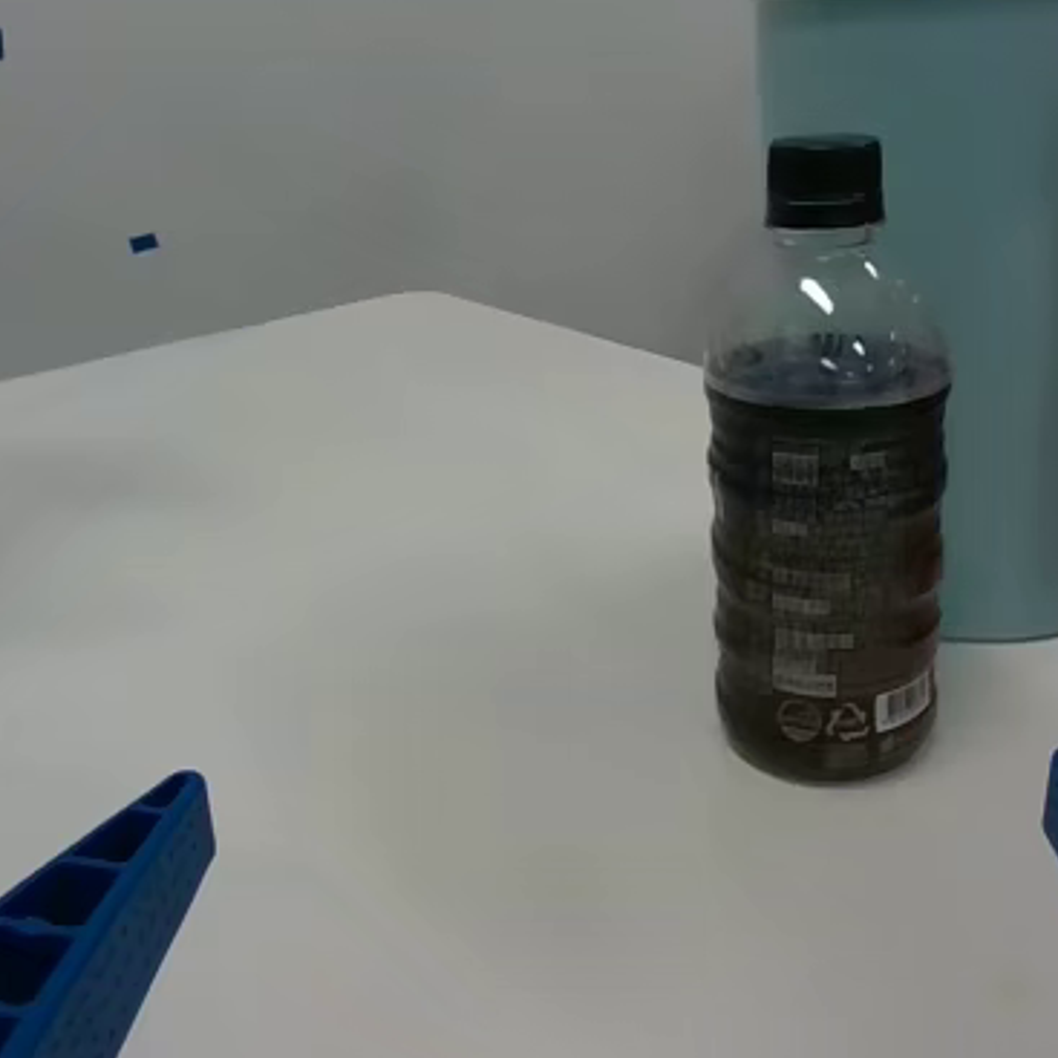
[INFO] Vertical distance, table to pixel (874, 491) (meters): 0.10
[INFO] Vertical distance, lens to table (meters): 0.22
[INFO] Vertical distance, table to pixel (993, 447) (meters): 0.08
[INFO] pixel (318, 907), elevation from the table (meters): 0.00
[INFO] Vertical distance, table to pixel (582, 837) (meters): 0.00
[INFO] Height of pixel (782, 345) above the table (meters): 0.13
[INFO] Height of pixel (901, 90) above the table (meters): 0.19
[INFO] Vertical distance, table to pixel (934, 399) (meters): 0.12
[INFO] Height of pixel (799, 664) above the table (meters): 0.04
